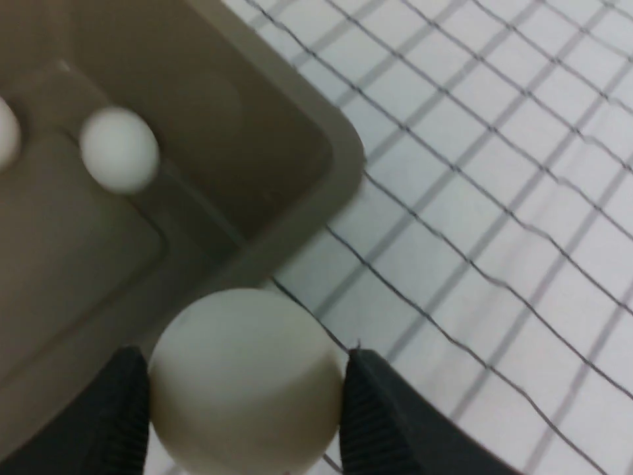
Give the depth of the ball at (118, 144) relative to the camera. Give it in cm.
31 centimeters.
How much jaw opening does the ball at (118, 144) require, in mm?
40 millimeters.
